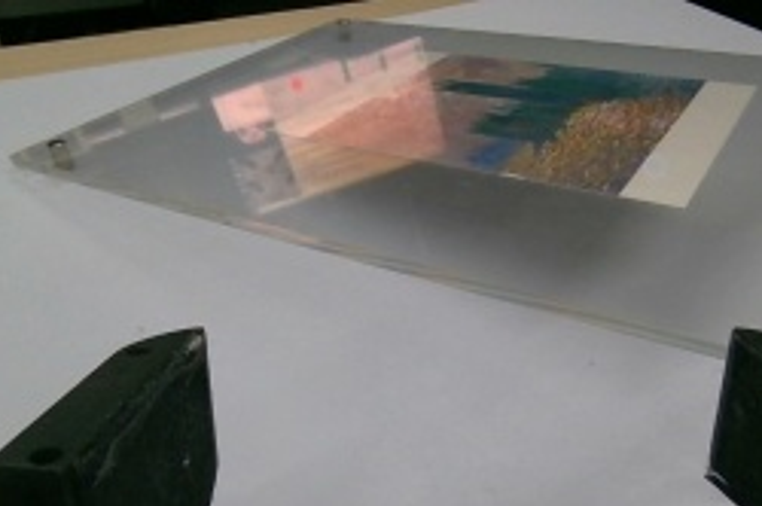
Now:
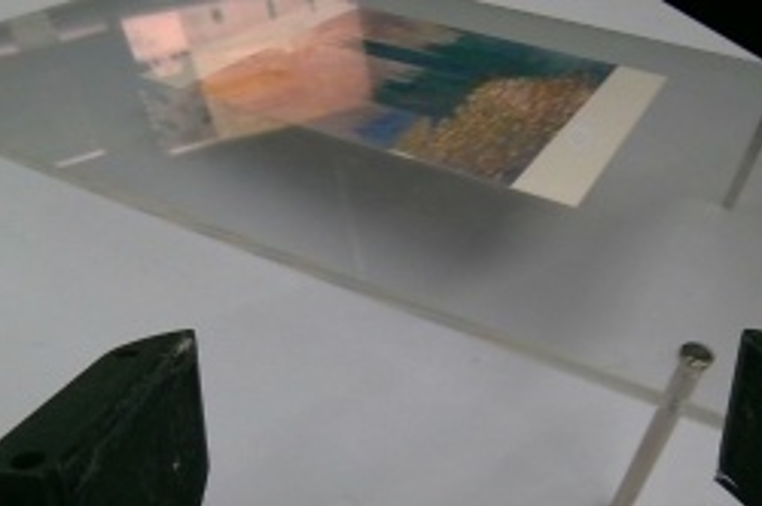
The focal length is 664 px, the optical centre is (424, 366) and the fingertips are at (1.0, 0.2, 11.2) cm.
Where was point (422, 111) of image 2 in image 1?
[524, 137]
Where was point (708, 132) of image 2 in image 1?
out of view
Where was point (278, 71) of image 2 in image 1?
[388, 116]
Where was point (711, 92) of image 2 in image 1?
out of view
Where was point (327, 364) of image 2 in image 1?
[453, 371]
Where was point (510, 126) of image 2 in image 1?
[610, 143]
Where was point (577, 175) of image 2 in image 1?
[681, 180]
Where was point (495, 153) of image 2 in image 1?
[599, 168]
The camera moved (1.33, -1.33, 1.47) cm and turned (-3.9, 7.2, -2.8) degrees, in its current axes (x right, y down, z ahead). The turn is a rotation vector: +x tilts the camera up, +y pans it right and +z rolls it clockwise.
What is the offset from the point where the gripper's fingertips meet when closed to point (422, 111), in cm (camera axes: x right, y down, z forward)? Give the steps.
In image 1: (524, 137)
Lens distortion: small
With the camera's turn undone = (524, 137) rotated by (3.9, -7.2, 2.8) degrees = (454, 92)
Parallax in x = 454 - 422 = 32 px
Pixels from centre = 454 - 424 = 30 px
Depth = (focal length * move right - pixels from centre * move ahead) / parallax = (664 * 1.33 - 30 * 1.47) / 32 = (883.12 - 44.1) / 32 = 839.02 / 32 = 26.2 cm
Right of the camera = (x - centre x) * depth / focal length = (422 - 424) * 26.2 / 664 = -0.1 cm
Down from the camera = (y - centre y) * depth / focal length = (111 - 366) * 26.2 / 664 = -10.1 cm
Offset = (right, down, depth) - fingertips = (-0.1, -10.1, 26.2) - (1.0, 0.2, 11.2) = (-1.1, -10.3, 15.0) cm
Between the fingers? no
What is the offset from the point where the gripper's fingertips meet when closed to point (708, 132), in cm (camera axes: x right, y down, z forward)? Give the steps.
In image 1: out of view, so can't triangulate
Depth ~ 26.2 cm
Right of the camera = (x - centre x) * depth / focal length = (708 - 424) * 26.2 / 664 = 11.2 cm
Down from the camera = (y - centre y) * depth / focal length = (132 - 366) * 26.2 / 664 = -9.2 cm
Offset = (right, down, depth) - fingertips = (11.2, -9.2, 26.2) - (1.0, 0.2, 11.2) = (10.2, -9.4, 15.0) cm
Between the fingers? no
